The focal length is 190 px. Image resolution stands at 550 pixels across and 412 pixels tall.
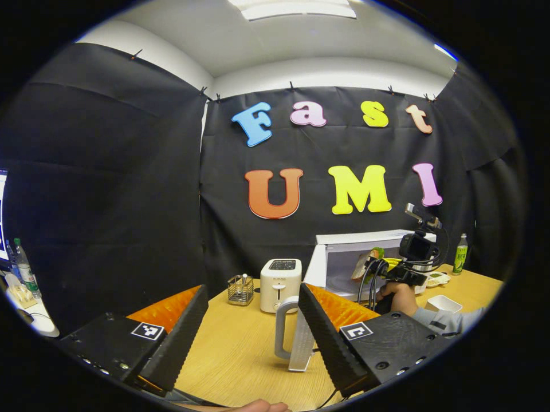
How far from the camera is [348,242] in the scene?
1.487 ft

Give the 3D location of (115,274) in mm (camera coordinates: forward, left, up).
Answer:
(466, 623, -313)

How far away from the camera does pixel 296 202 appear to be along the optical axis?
89.9 cm

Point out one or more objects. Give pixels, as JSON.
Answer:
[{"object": "open door", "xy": [301, 344]}]

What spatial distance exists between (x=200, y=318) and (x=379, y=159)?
1.056 meters

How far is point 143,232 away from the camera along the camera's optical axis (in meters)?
0.620

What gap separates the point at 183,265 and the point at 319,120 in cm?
116.4

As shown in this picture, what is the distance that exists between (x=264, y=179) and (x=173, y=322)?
35.11 inches

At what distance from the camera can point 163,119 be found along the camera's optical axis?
713 mm

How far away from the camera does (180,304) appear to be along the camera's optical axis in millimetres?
97

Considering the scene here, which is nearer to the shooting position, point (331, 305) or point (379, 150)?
point (331, 305)

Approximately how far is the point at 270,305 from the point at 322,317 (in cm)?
40.0

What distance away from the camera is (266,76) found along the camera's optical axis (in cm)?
159.7

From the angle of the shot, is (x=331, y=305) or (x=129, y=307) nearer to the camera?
(x=331, y=305)

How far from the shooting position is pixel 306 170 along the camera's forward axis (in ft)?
3.025

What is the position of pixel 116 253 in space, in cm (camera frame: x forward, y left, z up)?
(49.5, 61.7, -21.2)

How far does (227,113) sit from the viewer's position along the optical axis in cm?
103.3

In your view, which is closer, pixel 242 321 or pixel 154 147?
pixel 242 321
